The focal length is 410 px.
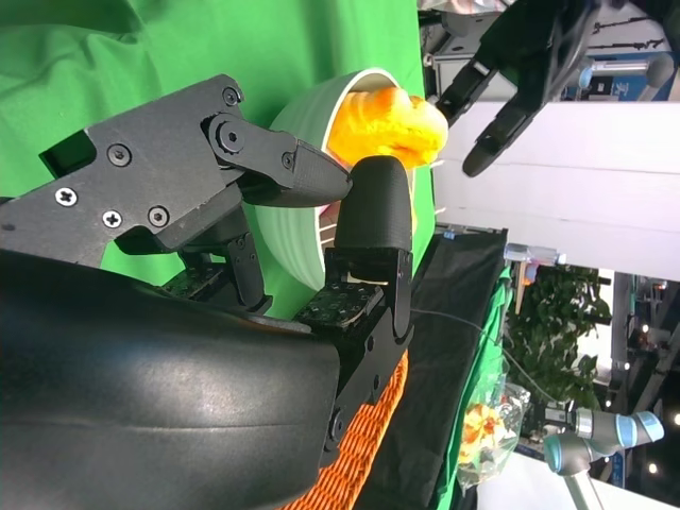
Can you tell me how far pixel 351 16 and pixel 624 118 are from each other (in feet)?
6.897

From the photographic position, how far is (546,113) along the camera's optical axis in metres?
2.170

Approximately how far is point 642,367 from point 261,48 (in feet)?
22.717

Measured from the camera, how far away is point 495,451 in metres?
0.940

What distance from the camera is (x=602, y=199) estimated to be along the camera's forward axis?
2277mm

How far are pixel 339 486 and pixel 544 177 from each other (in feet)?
7.773

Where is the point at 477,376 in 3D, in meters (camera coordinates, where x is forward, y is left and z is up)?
(1.024, -0.330, -0.306)

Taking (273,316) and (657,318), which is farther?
(657,318)

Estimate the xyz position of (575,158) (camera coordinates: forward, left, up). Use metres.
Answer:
(2.227, -1.253, 0.519)

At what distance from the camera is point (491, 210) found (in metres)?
2.703

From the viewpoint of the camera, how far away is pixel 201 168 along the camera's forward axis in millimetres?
104

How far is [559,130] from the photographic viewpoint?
2.186 meters

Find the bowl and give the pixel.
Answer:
(296, 239)

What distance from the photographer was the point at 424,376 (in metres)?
1.008

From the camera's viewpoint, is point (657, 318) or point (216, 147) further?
point (657, 318)

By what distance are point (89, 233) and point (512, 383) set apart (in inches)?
44.24

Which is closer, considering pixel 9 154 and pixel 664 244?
pixel 9 154

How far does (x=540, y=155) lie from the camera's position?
2320 millimetres
